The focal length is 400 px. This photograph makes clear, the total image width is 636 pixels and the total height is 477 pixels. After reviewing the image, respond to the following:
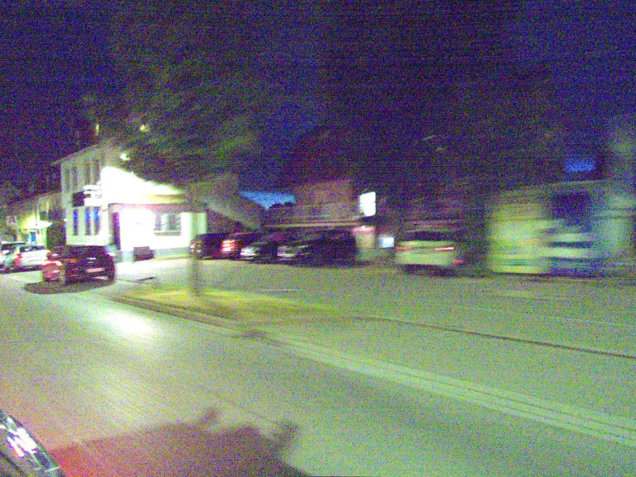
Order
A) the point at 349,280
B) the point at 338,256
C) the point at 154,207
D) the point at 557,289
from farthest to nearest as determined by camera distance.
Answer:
the point at 154,207 → the point at 338,256 → the point at 349,280 → the point at 557,289

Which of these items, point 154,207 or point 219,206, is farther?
point 219,206

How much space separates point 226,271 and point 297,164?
55.0 feet

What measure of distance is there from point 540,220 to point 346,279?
534 cm

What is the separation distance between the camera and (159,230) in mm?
26106

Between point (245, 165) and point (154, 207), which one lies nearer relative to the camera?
point (245, 165)

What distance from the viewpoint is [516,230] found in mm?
10072

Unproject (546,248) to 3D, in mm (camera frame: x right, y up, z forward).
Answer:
(5711, -243, 9652)

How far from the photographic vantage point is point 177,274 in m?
15.9

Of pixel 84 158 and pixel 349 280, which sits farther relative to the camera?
pixel 84 158

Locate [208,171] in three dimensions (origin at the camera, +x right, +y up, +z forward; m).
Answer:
(-2.47, 1.46, 9.03)

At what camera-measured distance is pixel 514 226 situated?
1014 cm

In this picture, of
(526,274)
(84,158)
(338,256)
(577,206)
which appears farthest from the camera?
(84,158)

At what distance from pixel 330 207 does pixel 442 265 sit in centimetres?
1649

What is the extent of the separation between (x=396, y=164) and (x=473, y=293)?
8.08 metres

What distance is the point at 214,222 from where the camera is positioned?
3020 centimetres

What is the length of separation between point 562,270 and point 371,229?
1640cm

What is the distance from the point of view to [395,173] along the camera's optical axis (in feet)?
49.8

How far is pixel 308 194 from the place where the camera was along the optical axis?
96.5ft

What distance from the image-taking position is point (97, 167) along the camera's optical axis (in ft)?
83.9

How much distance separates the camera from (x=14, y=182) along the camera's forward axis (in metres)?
76.2

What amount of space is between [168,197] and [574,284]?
2455cm

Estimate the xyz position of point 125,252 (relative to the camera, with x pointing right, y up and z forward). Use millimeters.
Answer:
(-11624, -829, 24523)
